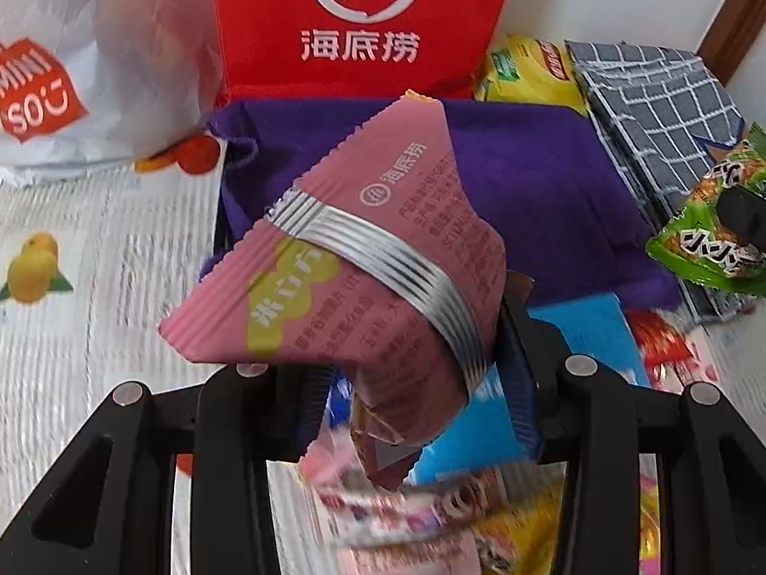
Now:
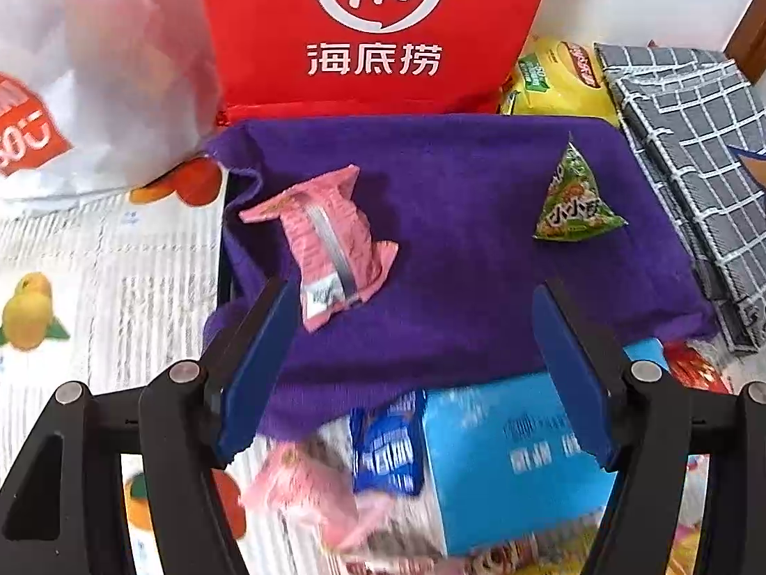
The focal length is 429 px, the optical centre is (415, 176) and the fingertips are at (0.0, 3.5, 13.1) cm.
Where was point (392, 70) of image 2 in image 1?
[375, 56]
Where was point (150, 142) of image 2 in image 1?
[157, 115]
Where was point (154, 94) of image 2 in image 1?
[164, 70]
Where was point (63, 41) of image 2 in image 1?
[90, 15]
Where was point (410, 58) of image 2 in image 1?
[391, 46]
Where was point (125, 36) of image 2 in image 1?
[142, 17]
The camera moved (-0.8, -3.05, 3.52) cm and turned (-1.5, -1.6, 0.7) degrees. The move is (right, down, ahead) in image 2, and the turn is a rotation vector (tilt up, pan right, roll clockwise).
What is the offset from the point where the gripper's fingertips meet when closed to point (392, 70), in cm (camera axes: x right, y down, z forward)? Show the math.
In image 1: (375, 56)
Lens distortion: too large to triangulate
Depth ≈ 30.5 cm
Right of the camera ≈ -1.7 cm
Down from the camera ≈ -7.7 cm
From the fingertips = (right, down, depth) − fingertips = (-1.7, -7.7, 30.5) − (0.0, 3.5, 13.1) = (-1.7, -11.2, 17.4) cm
Between the fingers? no
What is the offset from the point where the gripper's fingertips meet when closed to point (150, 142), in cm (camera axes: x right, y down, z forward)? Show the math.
In image 1: (157, 115)
Lens distortion: too large to triangulate
Depth ≈ 27.2 cm
Right of the camera ≈ -19.5 cm
Down from the camera ≈ -2.5 cm
From the fingertips = (right, down, depth) − fingertips = (-19.5, -2.5, 27.2) − (0.0, 3.5, 13.1) = (-19.5, -6.0, 14.1) cm
Between the fingers? no
